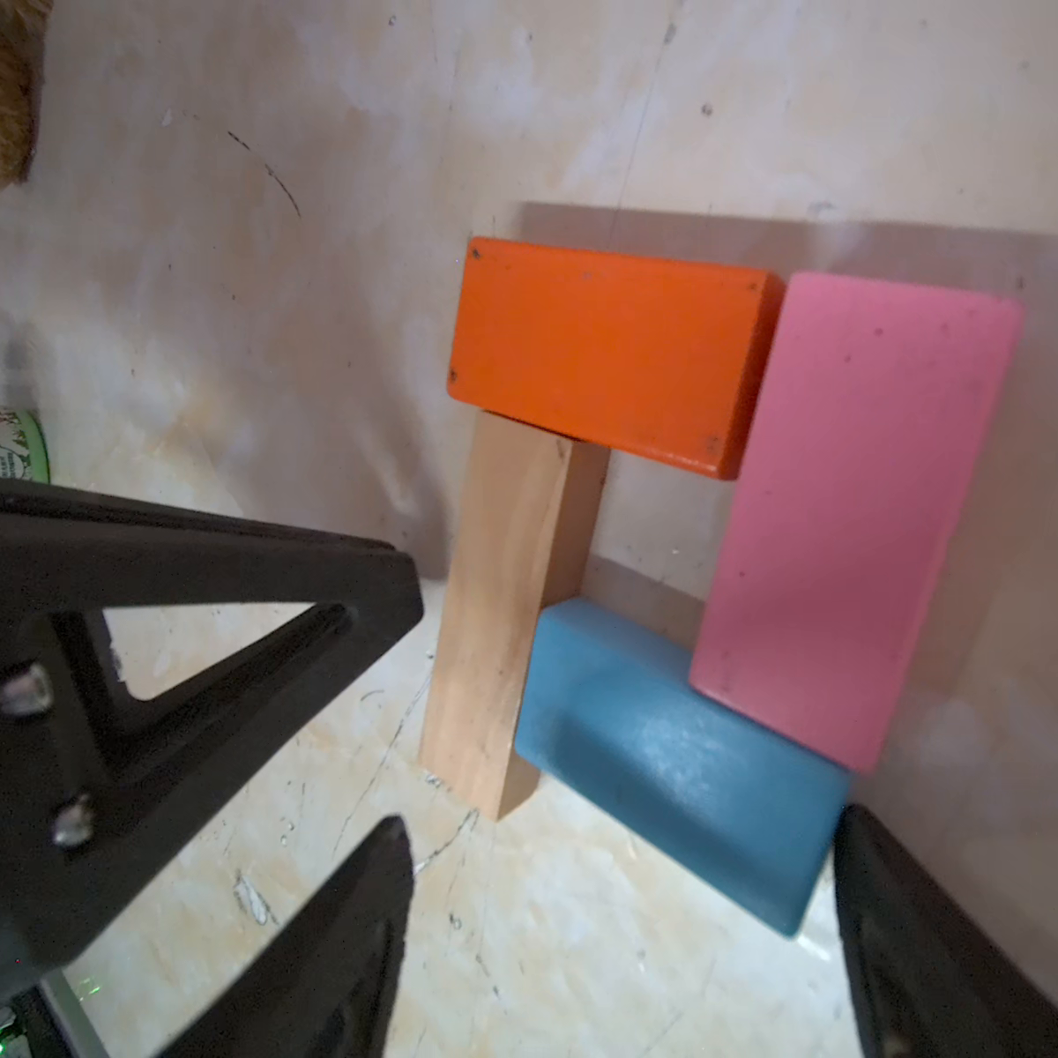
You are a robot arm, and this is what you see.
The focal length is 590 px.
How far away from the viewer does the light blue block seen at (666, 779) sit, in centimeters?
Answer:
The light blue block seen at (666, 779) sits about 10 cm away.
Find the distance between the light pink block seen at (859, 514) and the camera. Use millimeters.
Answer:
The camera is 79 mm from the light pink block seen at (859, 514).
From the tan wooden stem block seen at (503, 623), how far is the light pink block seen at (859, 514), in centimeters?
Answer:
I get 7 cm.
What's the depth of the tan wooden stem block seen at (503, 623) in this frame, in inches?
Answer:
Estimated at 5 in.
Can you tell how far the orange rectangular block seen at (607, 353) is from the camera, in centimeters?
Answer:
10 cm from the camera.
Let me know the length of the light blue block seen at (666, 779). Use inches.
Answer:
around 2 in
